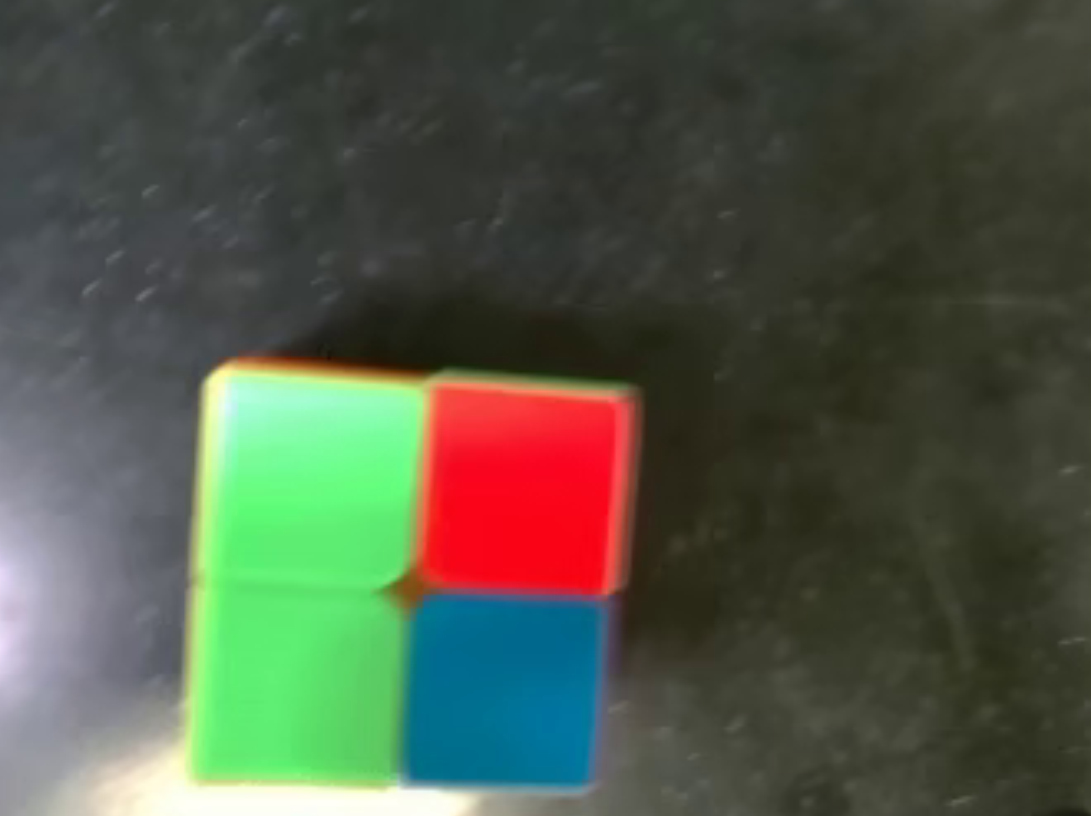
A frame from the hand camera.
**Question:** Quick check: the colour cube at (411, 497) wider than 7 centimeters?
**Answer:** no

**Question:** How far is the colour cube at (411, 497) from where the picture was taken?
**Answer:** 12.8 centimeters

